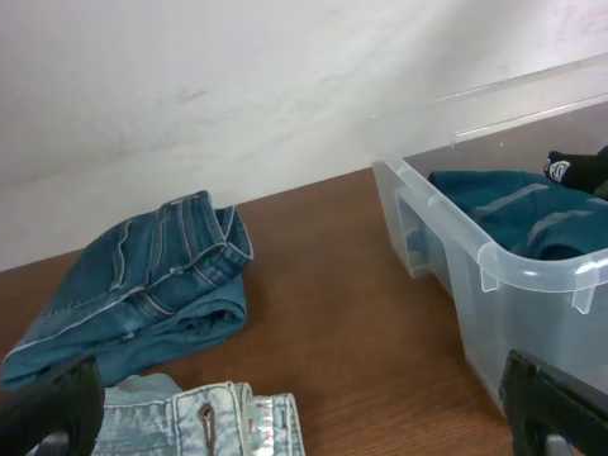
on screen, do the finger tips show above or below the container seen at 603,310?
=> below
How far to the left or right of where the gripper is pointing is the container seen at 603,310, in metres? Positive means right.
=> +0.135
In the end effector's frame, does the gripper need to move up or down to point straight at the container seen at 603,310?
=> down
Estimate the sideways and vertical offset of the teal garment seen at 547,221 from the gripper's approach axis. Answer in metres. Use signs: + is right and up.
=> +0.166, -0.046
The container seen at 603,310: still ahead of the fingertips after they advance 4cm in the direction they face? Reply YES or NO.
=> YES
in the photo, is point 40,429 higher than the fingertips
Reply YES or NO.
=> NO
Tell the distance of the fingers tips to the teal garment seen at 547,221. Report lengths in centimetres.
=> 25.1
